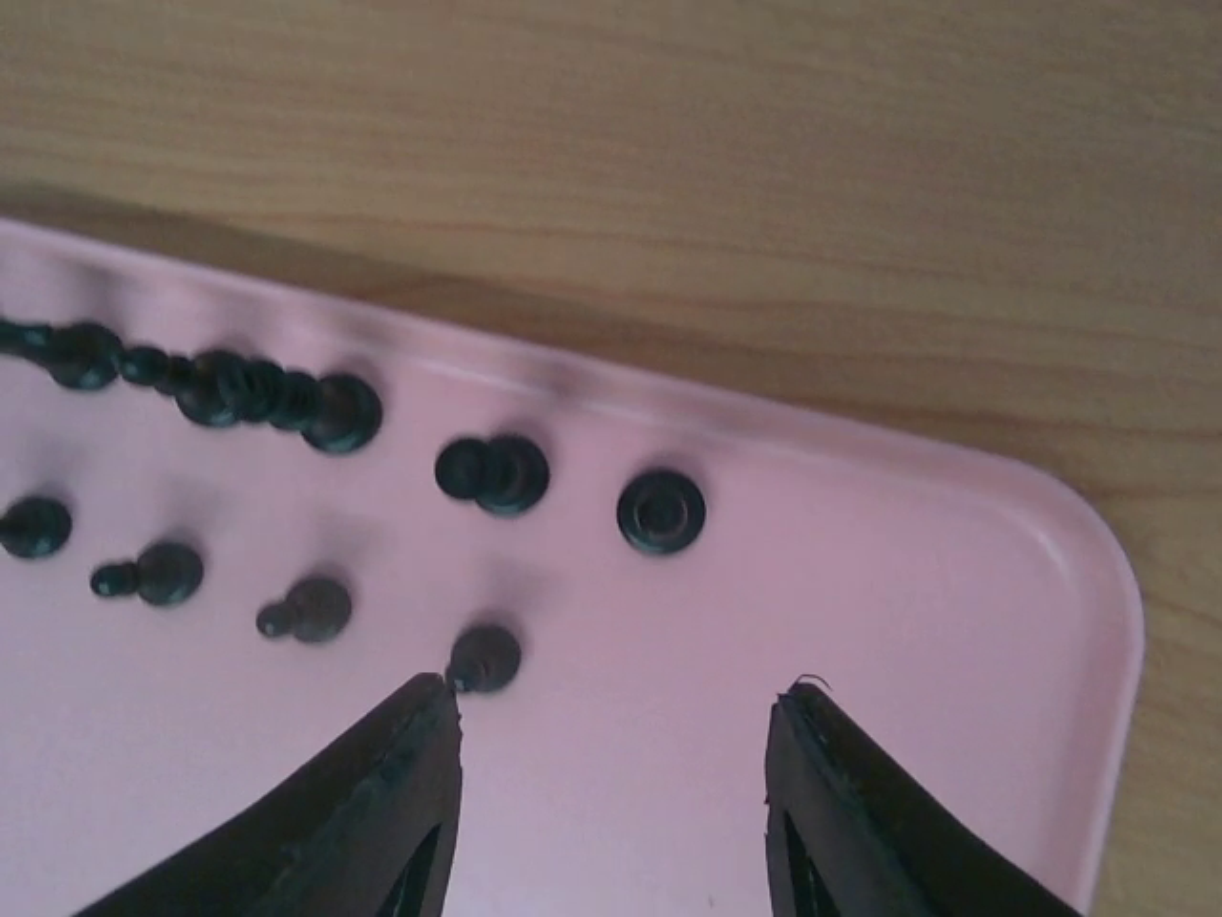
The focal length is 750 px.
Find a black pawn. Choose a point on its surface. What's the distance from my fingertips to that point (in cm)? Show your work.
Where the fingertips would meet: at (620, 722), depth ≈ 9.5 cm
Black pawn: at (35, 526), depth ≈ 17.4 cm
Ahead = object depth - fingertip depth = 17.4 - 9.5 = 7.9 cm
Right of the fingertips ≈ -13.7 cm
Down from the fingertips ≈ -1.8 cm
Straight-line distance = sqrt(ahead^2 + right^2 + down^2) = sqrt(7.9^2 + (-13.7)^2 + (-1.8)^2) = 15.9 cm
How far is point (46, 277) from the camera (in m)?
0.186
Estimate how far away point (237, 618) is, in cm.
17.5
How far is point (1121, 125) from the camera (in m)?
0.170
